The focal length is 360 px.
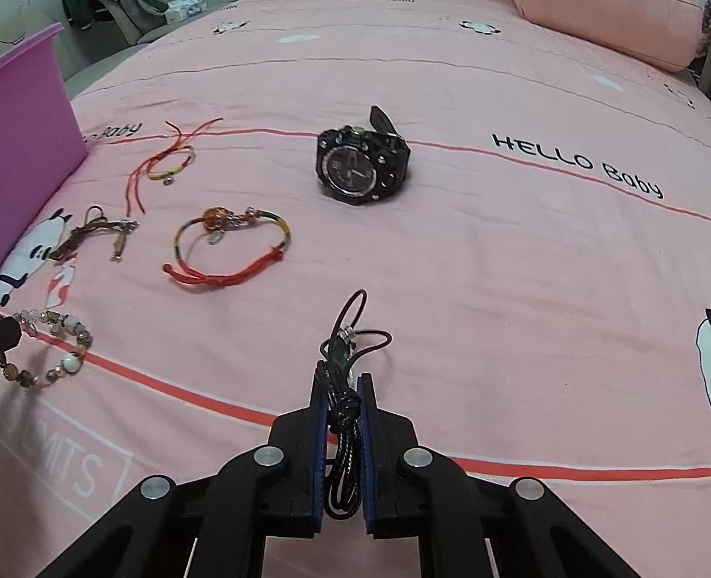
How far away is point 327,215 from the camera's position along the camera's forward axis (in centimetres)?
23.3

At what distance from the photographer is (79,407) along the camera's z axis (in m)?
0.152

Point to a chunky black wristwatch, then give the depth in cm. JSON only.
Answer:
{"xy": [362, 162], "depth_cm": 22.7}

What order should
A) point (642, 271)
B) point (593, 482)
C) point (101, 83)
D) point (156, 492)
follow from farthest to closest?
point (101, 83), point (642, 271), point (593, 482), point (156, 492)

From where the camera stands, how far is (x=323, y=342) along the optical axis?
0.171m

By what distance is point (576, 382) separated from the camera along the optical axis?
0.153 meters

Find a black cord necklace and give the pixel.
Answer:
(344, 406)

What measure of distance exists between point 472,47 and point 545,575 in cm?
66.4

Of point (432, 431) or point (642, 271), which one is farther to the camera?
point (642, 271)

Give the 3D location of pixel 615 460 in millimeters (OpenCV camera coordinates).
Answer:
(128, 81, 126)

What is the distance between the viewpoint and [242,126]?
0.321m

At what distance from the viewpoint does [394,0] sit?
32.27 inches

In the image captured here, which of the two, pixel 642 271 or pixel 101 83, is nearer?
pixel 642 271

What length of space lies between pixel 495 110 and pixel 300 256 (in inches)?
11.07

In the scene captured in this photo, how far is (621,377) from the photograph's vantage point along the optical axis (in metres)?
0.153

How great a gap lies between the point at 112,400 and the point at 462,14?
103.3 centimetres

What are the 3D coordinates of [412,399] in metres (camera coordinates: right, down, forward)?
(0.026, 0.049, 0.153)

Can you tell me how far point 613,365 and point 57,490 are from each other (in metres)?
0.314

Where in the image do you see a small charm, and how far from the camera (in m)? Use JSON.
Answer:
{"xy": [216, 237], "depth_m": 0.219}

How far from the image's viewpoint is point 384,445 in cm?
8.6
